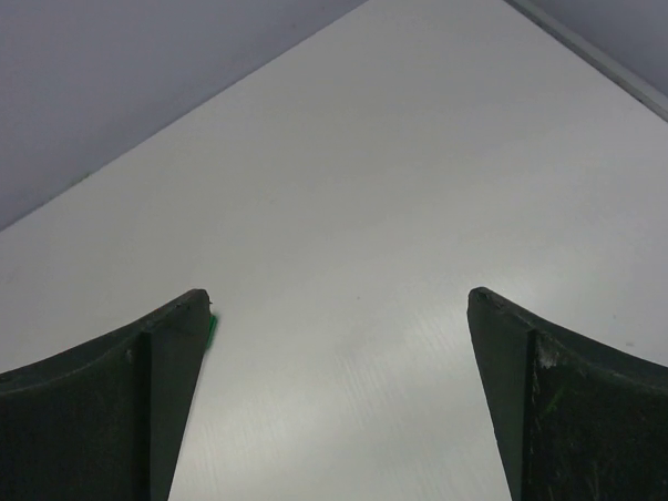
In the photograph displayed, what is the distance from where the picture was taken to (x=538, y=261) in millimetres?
332

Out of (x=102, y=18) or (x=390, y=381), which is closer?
(x=390, y=381)

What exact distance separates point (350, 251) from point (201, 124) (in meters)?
0.325

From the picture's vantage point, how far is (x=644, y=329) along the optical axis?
0.283 meters

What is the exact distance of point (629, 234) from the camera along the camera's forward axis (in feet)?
1.038

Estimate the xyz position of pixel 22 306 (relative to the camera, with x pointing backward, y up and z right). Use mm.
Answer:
(-546, -70, -391)

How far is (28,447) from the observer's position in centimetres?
6.5

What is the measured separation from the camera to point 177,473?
0.358 metres

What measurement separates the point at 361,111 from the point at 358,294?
22.3cm

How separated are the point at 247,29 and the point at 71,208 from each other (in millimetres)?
355

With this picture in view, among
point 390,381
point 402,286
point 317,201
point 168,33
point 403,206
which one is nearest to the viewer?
point 390,381

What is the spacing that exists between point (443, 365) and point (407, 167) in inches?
7.71

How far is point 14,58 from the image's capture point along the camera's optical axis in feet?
1.800

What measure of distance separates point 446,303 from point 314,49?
410 millimetres

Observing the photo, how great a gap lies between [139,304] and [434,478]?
346mm

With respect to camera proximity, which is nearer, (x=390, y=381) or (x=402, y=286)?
(x=390, y=381)

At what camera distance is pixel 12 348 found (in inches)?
20.23

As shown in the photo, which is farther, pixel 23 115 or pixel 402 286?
pixel 23 115

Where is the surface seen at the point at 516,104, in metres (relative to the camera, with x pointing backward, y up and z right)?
(-0.412, 0.140, 0.175)

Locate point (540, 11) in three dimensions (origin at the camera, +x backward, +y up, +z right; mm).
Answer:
(-475, 265, 229)

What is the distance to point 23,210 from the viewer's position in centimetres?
70.6

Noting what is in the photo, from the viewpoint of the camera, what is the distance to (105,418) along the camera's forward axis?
8.5cm

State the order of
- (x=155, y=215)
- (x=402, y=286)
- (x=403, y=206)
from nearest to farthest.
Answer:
(x=402, y=286)
(x=403, y=206)
(x=155, y=215)
